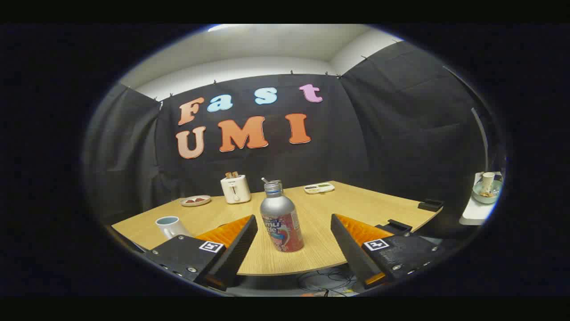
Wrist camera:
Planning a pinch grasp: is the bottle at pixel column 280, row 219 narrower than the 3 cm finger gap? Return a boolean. false
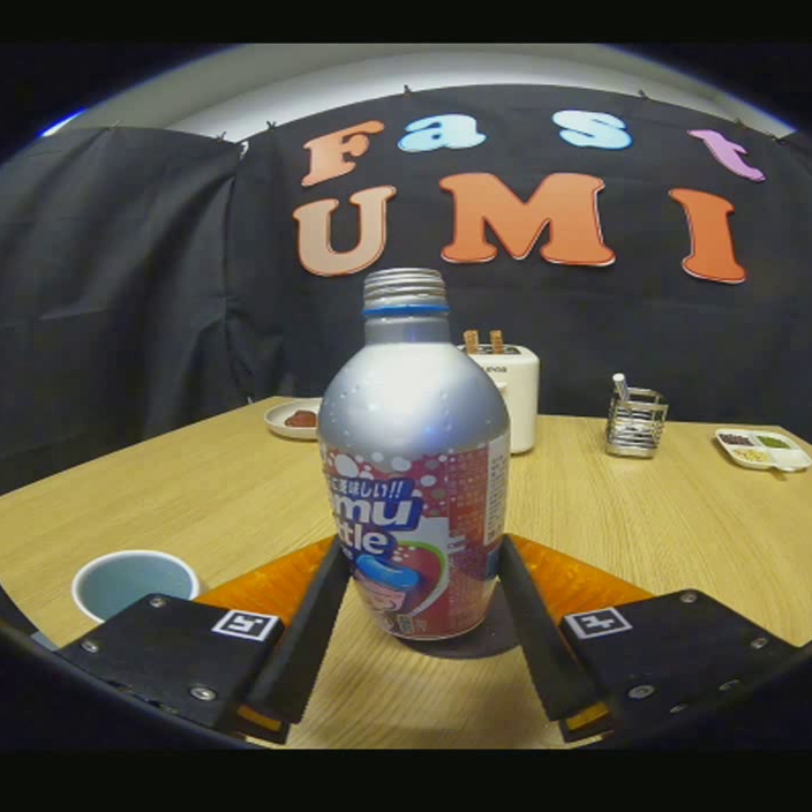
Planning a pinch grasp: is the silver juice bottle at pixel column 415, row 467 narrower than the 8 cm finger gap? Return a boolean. true
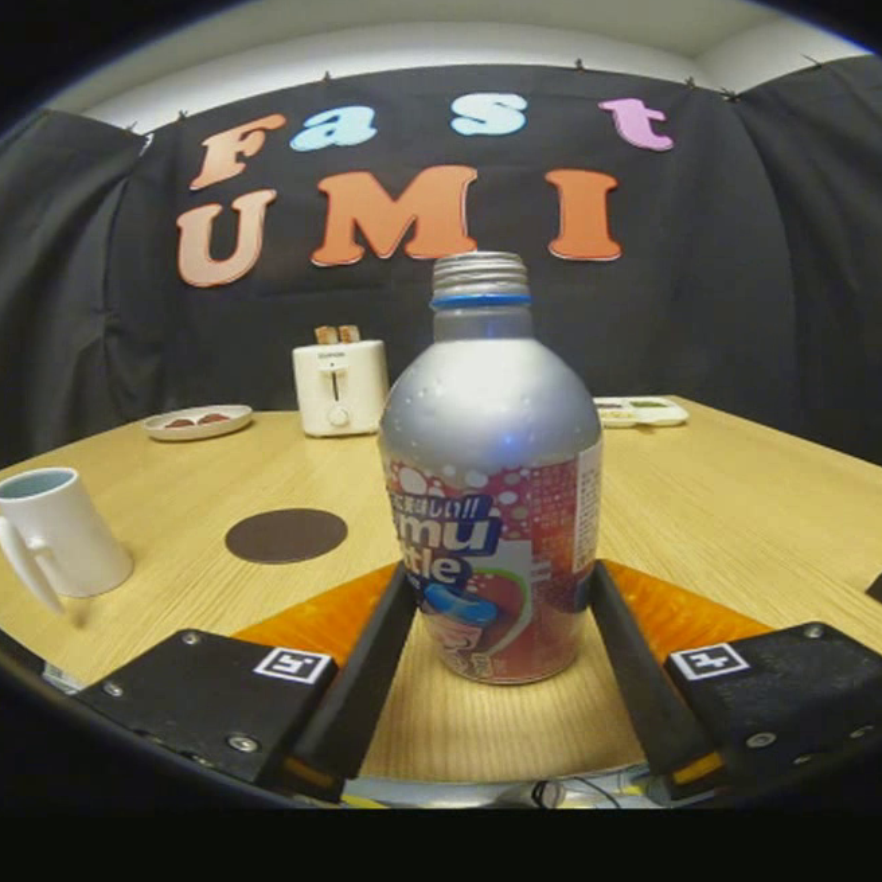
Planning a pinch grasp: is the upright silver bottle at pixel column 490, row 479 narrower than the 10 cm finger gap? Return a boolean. true
